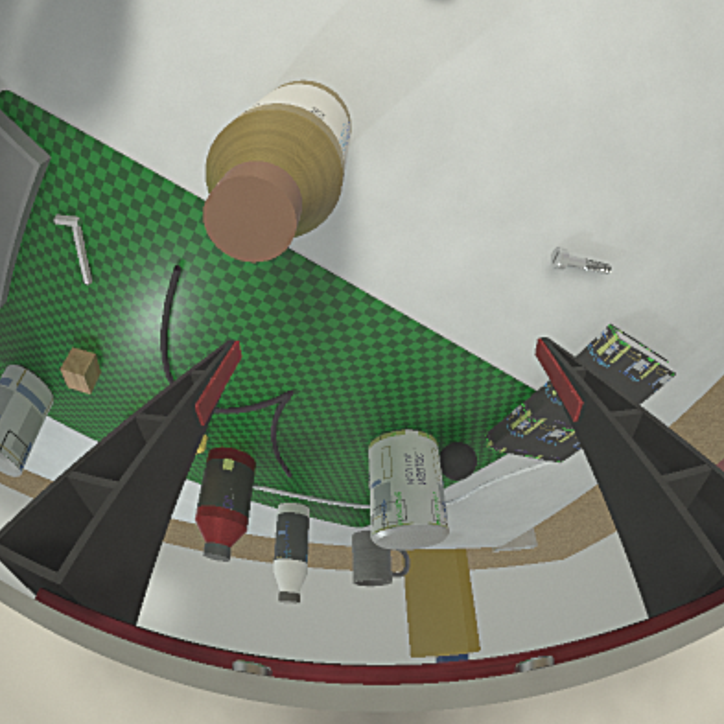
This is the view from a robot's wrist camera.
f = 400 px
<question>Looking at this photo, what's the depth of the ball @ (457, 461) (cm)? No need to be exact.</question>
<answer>40 cm</answer>
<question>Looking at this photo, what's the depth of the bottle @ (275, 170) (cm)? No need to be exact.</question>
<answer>11 cm</answer>
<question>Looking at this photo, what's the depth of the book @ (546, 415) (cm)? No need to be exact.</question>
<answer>36 cm</answer>
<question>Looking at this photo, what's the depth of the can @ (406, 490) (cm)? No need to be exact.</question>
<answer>35 cm</answer>
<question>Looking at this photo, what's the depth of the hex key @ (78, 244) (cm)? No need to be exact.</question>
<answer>23 cm</answer>
